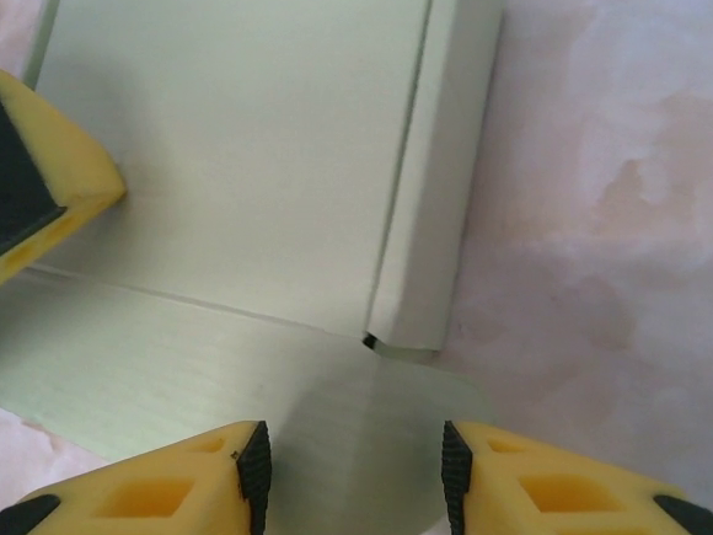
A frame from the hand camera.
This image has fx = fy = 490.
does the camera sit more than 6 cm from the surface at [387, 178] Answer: Yep.
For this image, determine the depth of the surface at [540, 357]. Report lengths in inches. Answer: About 4.5 in.
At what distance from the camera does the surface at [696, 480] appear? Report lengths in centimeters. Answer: The surface at [696, 480] sits about 9.8 cm away.
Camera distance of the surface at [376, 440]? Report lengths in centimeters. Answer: Looks like 9.3 cm.
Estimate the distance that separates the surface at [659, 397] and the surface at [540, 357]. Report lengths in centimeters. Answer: Estimated: 2.5 cm.
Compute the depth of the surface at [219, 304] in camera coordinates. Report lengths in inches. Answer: I'd say 4.4 in.
